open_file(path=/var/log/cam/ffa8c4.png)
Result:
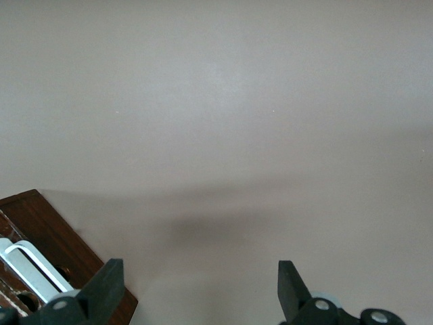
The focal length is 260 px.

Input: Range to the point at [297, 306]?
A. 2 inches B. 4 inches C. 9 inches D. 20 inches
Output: B.
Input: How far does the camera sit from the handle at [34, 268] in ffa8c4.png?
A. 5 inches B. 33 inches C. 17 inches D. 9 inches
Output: C.
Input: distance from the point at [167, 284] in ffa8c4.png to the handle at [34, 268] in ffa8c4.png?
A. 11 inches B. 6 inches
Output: A.
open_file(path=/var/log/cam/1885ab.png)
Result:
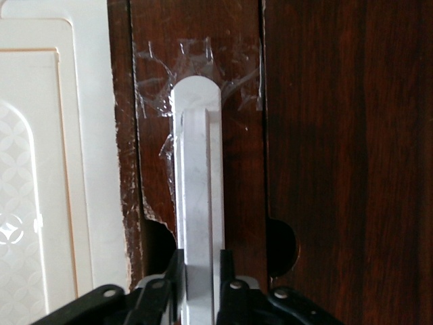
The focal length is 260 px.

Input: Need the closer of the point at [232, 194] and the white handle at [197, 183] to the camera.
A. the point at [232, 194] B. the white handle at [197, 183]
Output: B.
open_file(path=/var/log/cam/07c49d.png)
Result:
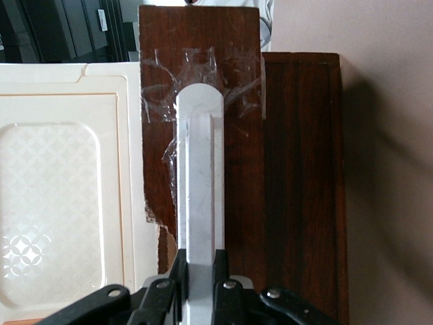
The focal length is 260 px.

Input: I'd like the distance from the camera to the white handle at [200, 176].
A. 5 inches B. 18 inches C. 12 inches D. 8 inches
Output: A.
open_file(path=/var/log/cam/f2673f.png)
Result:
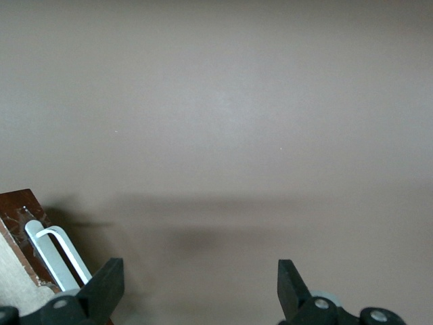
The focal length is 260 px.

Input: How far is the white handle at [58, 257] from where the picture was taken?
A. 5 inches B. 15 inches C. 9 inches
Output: B.
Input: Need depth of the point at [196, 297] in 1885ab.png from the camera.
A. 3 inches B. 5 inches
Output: B.
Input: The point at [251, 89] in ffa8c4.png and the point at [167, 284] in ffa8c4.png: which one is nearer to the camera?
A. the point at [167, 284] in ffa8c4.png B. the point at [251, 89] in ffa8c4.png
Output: B.
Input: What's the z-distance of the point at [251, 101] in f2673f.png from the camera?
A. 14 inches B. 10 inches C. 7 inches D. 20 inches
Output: D.
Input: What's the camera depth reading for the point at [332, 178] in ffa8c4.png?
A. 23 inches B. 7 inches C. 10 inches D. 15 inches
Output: A.
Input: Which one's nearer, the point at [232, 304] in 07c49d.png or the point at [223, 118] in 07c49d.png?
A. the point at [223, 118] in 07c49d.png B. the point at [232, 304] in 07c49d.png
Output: B.
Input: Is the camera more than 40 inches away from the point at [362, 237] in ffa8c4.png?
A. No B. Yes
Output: A.
